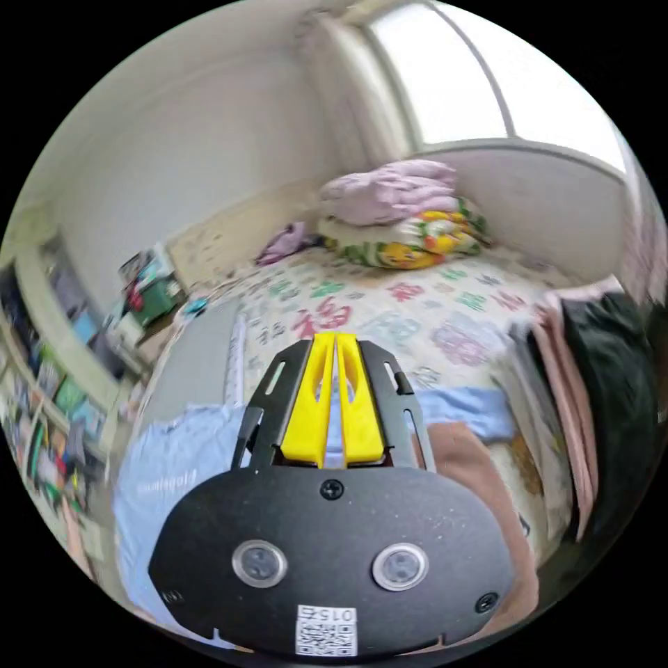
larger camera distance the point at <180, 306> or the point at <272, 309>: The point at <180, 306>
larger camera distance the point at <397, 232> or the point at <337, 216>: The point at <337, 216>
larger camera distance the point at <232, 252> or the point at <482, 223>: The point at <232, 252>
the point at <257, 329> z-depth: 1.20 m
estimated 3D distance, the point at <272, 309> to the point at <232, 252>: 1.88 m
